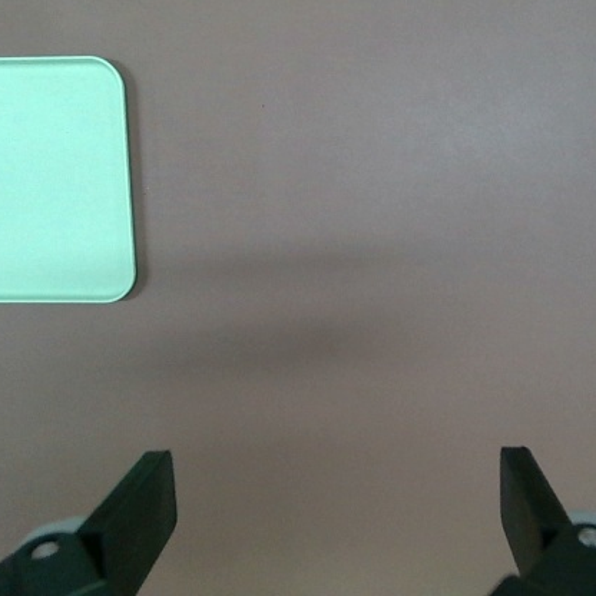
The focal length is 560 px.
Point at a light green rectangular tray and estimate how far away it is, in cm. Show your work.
Location: (22, 198)
Edges: (23, 59), (23, 301)
Size in pixels = 301 - 59 = 242 px
Physical size ≈ 26.6 cm
Depth = focal length · physical size / size in pixels = 560 · 26.6 / 242 = 61.6 cm
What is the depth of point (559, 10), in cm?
56.4
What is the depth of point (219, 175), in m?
0.600
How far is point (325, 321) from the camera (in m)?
0.615
